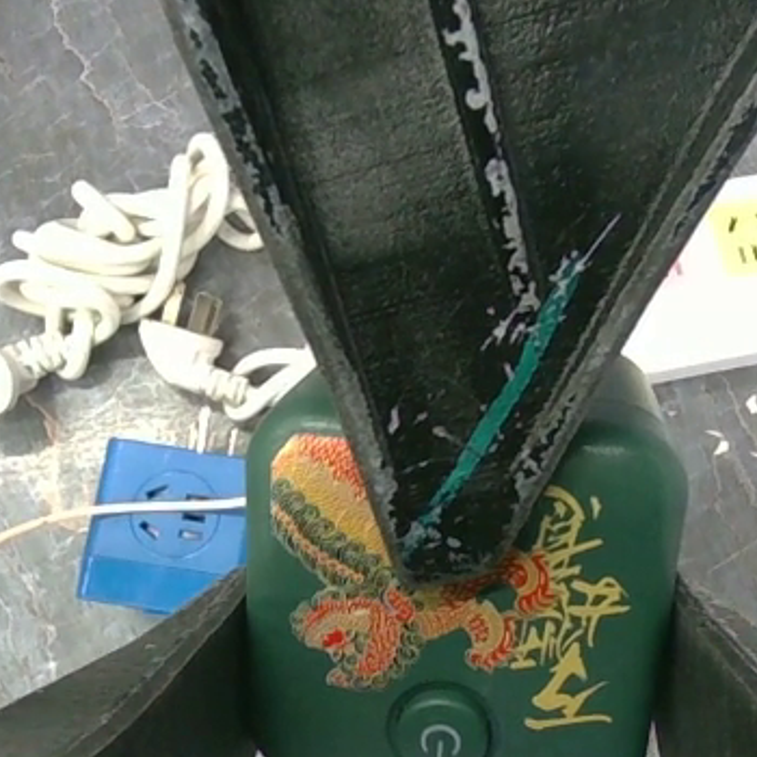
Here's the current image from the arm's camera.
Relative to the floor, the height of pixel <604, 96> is twelve inches.
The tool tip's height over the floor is ten inches.
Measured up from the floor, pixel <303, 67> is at twelve inches.
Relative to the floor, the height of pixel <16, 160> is zero inches.
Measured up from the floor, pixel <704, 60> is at twelve inches.
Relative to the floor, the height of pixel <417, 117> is twelve inches.
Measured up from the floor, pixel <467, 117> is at twelve inches.
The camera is fifteen inches above the floor.
